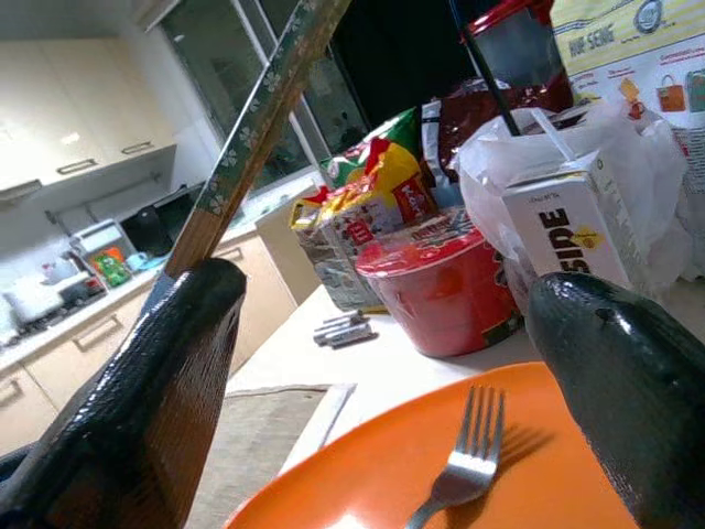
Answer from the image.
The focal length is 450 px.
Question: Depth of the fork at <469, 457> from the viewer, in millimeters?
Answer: 211 mm

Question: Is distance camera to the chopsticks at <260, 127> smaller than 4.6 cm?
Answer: no

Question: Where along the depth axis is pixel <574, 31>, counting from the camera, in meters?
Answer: 0.284 m

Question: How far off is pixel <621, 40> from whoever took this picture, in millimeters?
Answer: 242 mm

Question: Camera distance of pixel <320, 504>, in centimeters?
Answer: 23.3 cm

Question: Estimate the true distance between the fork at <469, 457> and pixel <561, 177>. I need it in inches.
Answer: 5.6 in

